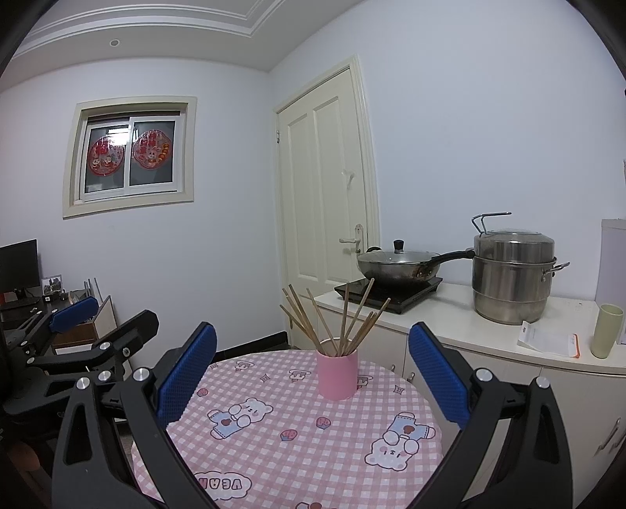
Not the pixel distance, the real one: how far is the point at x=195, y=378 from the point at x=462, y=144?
109 cm.
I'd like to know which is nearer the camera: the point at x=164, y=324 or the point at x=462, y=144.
The point at x=462, y=144.
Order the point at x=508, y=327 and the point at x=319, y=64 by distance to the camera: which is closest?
The point at x=508, y=327.
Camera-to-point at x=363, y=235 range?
128 cm.
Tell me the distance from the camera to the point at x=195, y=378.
9 cm.
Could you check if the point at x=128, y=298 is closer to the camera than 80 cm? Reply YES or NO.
NO.
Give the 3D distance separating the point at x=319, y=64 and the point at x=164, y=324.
215 cm.
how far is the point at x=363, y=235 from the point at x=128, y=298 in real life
157 cm.
